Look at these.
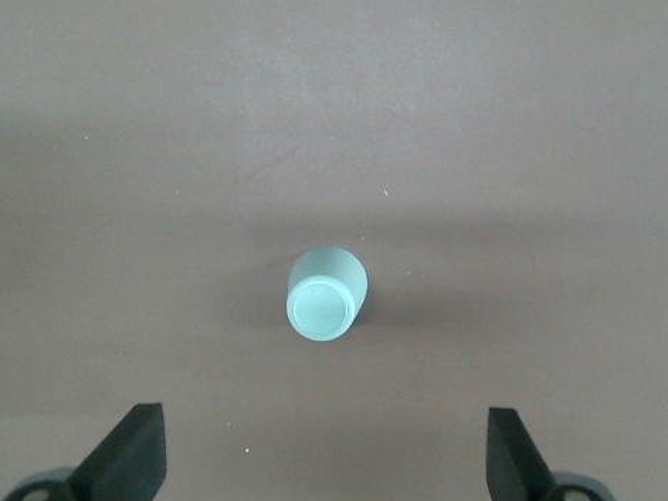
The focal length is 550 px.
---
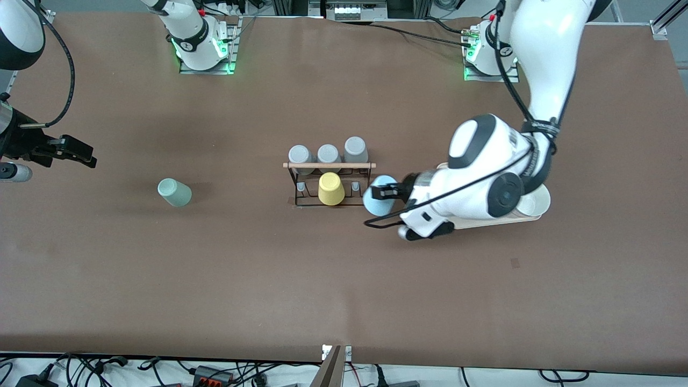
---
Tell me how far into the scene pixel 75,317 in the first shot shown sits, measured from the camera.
22.2 in
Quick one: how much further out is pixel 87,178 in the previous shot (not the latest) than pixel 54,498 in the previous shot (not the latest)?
16.6 in
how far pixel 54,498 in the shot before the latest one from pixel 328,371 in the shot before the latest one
17.8 in
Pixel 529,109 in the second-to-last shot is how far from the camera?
19.4 in
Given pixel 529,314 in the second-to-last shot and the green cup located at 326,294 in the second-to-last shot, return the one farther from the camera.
pixel 529,314 in the second-to-last shot
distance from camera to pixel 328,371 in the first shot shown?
21.9 in
